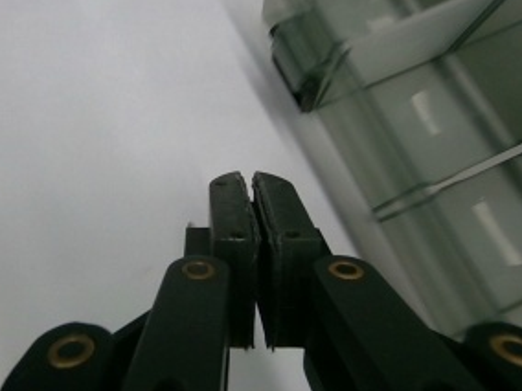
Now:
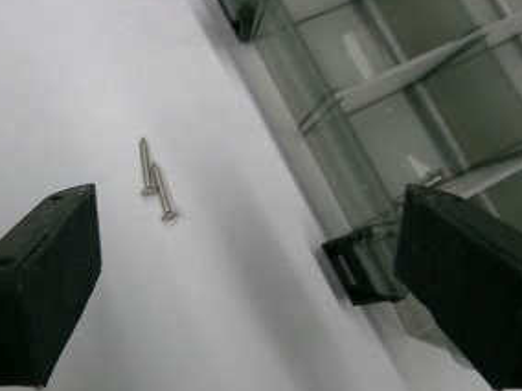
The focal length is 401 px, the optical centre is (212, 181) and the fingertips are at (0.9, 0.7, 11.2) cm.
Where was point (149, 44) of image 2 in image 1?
[198, 116]
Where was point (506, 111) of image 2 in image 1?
out of view
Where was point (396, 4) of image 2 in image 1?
[486, 61]
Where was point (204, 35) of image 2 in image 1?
[260, 104]
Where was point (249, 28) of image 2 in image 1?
[312, 99]
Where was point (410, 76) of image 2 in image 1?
[515, 152]
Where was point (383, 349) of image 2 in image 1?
out of view
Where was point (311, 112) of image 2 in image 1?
[391, 200]
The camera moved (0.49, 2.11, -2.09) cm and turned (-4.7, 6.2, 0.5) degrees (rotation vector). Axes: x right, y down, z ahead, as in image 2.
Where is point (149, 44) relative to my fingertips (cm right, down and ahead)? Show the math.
Same point in image 1: (198, 116)
Lens distortion: small
Without the rotation = (198, 116) rotated by (4.7, -6.2, -0.5) degrees = (153, 81)
Disparity in y = 81 − 44 = 37 px
Pixels from centre = 81 − 181 = -100 px
Depth = (focal length × move down − pixels from centre × move ahead) / disparity = (401 × 2.11 − (-100) × (-2.09)) / 37 = (846.11 − 209) / 37 = 637.11 / 37 = 17.2 cm
Right of the camera = (x − centre x) × depth / focal length = (149 − 212) × 17.2 / 401 = -2.7 cm
Down from the camera = (y − centre y) × depth / focal length = (44 − 181) × 17.2 / 401 = -5.9 cm
From the fingertips = (right, down, depth) − fingertips = (-2.7, -5.9, 17.2) − (0.9, 0.7, 11.2) = (-3.6, -6.6, 6.0) cm
Is that point where the fingertips would close? no
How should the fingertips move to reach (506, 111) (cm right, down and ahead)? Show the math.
Same point in image 1: out of view, so can't triangulate
Depth ≈ 14.6 cm
Right of the camera = (x − centre x) × depth / focal length = (506 − 212) × 14.6 / 401 = 10.7 cm
Down from the camera = (y − centre y) × depth / focal length = (111 − 181) × 14.6 / 401 = -2.5 cm
From the fingertips = (right, down, depth) − fingertips = (10.7, -2.5, 14.6) − (0.9, 0.7, 11.2) = (9.8, -3.2, 3.4) cm
Is that point where the fingertips would close? no
